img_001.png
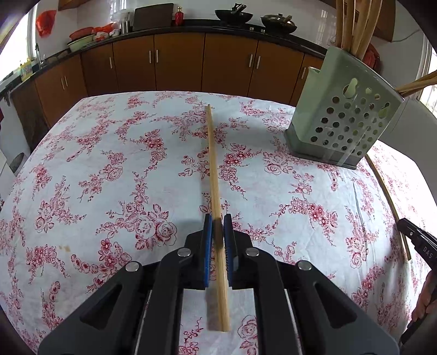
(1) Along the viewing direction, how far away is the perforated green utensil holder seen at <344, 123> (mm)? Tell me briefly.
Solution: 146 mm from the camera.
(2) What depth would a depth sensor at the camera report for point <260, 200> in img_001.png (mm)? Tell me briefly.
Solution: Looks like 149 mm.
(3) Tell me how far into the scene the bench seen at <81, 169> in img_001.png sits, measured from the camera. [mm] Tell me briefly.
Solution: Maybe 144 mm.
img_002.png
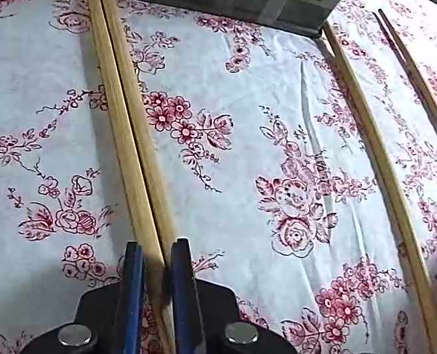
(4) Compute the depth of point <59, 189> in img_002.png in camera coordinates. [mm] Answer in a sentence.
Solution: It's 133 mm away.
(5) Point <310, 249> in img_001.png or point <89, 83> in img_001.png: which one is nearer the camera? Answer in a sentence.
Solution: That would be point <310, 249> in img_001.png.
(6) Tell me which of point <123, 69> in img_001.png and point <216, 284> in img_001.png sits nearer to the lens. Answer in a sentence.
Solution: Point <216, 284> in img_001.png is nearer.
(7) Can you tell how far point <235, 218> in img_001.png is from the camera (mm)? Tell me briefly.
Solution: Somewhere near 135 mm.
